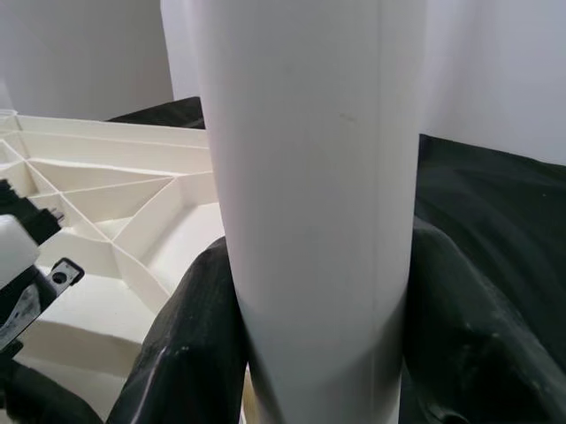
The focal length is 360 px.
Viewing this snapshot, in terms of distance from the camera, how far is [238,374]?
0.065m

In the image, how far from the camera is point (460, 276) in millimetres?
60

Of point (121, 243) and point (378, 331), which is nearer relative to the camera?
point (378, 331)

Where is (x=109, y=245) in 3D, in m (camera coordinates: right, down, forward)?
(-0.130, 0.028, 0.267)

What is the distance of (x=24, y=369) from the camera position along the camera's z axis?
15.0cm

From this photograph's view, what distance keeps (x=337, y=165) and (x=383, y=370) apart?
41 mm

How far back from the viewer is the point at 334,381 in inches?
2.60

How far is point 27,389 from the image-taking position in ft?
0.475

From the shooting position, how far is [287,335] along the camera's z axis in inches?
2.53

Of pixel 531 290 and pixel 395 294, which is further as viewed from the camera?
pixel 531 290

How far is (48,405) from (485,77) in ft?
1.622

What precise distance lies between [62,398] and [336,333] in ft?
0.481

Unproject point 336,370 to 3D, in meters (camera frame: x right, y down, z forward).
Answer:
(0.009, 0.029, 0.065)

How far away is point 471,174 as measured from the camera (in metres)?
0.405

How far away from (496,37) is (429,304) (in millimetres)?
456

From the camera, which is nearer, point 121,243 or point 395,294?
point 395,294

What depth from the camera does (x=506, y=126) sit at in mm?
428
